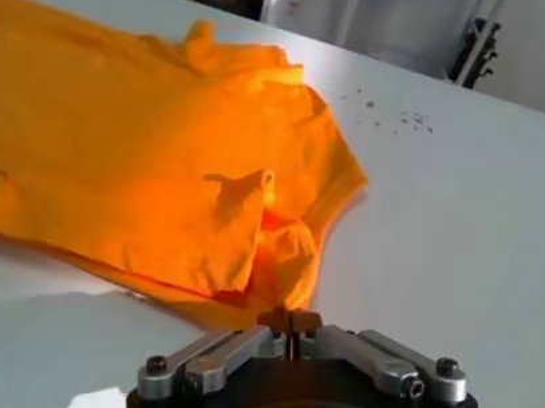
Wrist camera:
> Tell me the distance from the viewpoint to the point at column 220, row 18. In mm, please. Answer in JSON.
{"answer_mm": 601}
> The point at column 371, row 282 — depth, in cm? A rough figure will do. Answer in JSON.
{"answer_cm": 29}
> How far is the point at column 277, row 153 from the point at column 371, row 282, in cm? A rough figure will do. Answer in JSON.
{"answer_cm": 14}
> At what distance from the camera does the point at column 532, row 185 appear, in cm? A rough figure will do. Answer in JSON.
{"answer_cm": 45}
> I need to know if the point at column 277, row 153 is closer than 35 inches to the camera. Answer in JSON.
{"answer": true}
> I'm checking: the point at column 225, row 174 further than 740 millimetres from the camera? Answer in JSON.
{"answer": false}
